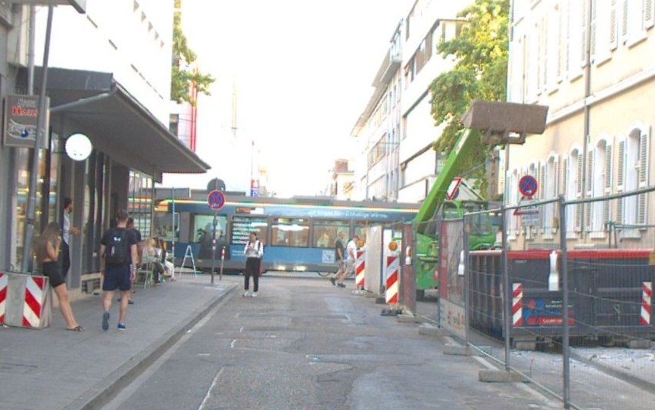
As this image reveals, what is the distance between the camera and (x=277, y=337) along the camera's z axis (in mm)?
19865

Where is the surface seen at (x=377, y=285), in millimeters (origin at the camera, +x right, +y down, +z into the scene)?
(1353, 2082, 33707)

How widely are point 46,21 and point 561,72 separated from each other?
54.2 ft

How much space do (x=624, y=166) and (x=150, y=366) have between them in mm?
14377

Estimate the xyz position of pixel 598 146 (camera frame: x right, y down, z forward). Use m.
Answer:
(6.44, -1.32, 29.74)

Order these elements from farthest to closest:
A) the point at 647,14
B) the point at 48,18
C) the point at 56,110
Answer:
1. the point at 647,14
2. the point at 56,110
3. the point at 48,18

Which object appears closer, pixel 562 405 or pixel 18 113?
pixel 562 405

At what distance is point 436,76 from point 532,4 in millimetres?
21172

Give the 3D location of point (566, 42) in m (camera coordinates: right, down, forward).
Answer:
(6.35, -4.10, 33.35)

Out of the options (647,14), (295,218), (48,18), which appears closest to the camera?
(48,18)

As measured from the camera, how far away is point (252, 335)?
2019 cm

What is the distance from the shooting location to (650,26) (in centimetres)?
2542

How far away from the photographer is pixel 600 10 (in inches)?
1173

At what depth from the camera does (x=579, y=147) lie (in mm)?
32017

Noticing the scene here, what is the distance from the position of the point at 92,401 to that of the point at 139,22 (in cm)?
2332

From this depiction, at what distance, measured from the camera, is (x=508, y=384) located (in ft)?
47.0

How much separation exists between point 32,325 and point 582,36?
17561 mm

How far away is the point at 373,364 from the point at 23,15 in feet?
26.0

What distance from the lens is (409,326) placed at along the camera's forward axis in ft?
77.5

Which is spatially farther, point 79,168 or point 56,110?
point 79,168

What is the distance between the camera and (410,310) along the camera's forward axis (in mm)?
28975

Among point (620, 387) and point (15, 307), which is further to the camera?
point (15, 307)

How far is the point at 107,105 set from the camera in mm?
22522
